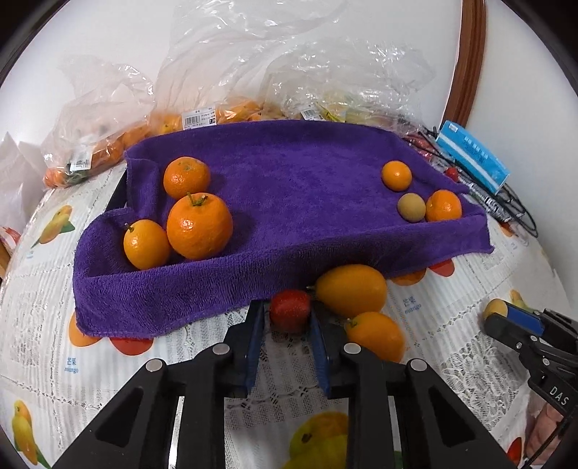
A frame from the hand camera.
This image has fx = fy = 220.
(1) After a horizontal flip of the picture, would the small red fruit at (290,310) sit further to the right or left than the tan fruit at (411,206)?
Solution: Right
(2) Swinging the camera left or right: which one points it more at the tan fruit at (411,206)?
Solution: Right
(3) With a dark bar growing down from the image's top, would the small red fruit at (290,310) stay uncovered longer than the tan fruit at (411,206)?
Solution: Yes
(4) In a depth map coloured red for near and blue for far, would the small red fruit at (290,310) be bluer than the tan fruit at (411,206)?
Solution: No
